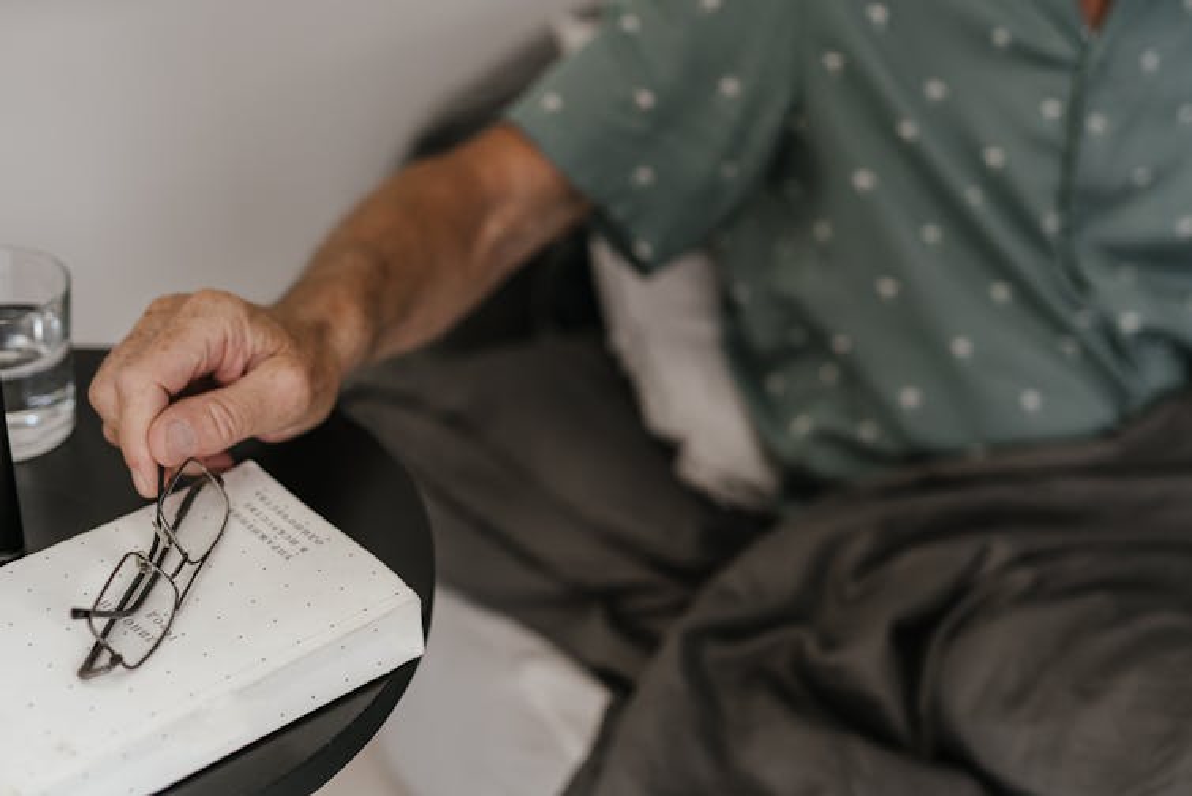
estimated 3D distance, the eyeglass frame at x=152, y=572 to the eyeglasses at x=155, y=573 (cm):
0.2
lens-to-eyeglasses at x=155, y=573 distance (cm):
116.1
